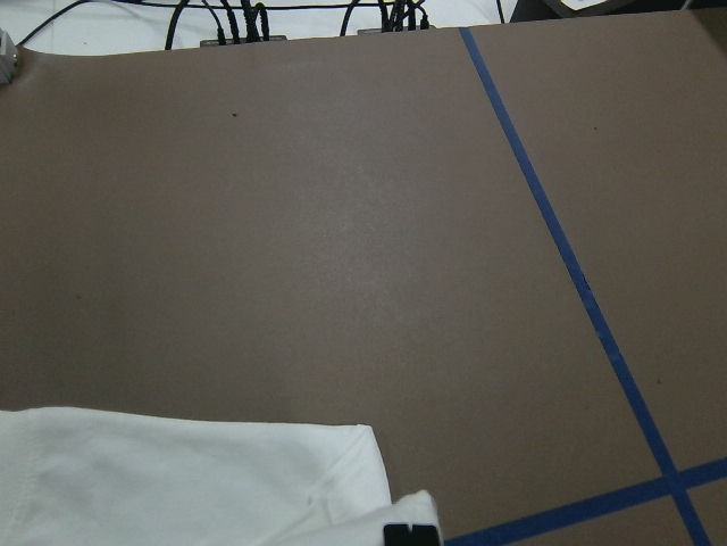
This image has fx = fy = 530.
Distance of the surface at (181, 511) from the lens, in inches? around 10.7 inches
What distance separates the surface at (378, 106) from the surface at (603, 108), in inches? around 7.7 inches
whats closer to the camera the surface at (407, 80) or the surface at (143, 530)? the surface at (143, 530)
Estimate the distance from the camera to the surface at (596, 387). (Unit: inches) around 12.9 inches
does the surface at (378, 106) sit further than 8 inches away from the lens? yep
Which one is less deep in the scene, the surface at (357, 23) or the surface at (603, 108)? the surface at (603, 108)
